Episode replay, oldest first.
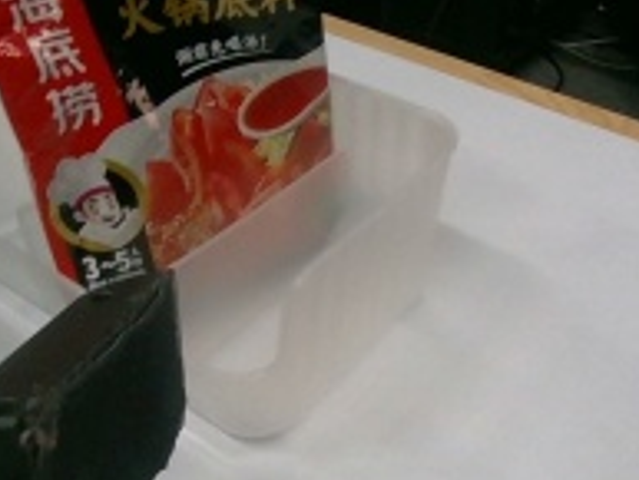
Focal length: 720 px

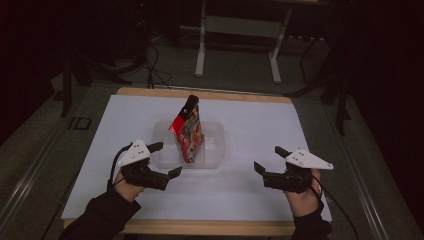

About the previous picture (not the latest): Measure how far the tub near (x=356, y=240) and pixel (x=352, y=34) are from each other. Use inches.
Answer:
roughly 16.6 inches
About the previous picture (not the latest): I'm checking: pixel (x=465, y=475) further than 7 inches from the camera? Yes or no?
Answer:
yes
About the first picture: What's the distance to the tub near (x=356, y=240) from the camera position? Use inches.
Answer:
roughly 10.2 inches
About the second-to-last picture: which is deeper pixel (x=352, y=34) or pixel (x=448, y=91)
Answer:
pixel (x=352, y=34)
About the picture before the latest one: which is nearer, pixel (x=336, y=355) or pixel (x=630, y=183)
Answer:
pixel (x=336, y=355)
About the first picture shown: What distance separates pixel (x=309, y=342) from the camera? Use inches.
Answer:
roughly 10.5 inches
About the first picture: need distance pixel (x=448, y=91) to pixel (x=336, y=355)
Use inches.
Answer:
roughly 11.5 inches
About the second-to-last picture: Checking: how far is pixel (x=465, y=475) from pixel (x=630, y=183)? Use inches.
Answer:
roughly 9.4 inches
